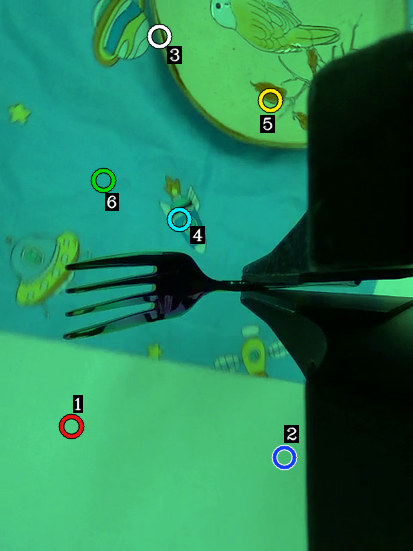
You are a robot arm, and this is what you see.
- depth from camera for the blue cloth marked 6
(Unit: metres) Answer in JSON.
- {"result_m": 0.231}
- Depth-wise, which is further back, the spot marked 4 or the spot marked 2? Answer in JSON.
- {"result": "spot marked 2"}
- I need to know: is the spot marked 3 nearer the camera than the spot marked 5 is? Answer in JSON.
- {"result": true}
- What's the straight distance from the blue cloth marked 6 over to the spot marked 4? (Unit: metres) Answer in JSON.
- {"result_m": 0.059}
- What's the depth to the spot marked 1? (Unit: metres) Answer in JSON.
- {"result_m": 0.244}
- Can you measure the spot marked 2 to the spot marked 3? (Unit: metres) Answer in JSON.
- {"result_m": 0.342}
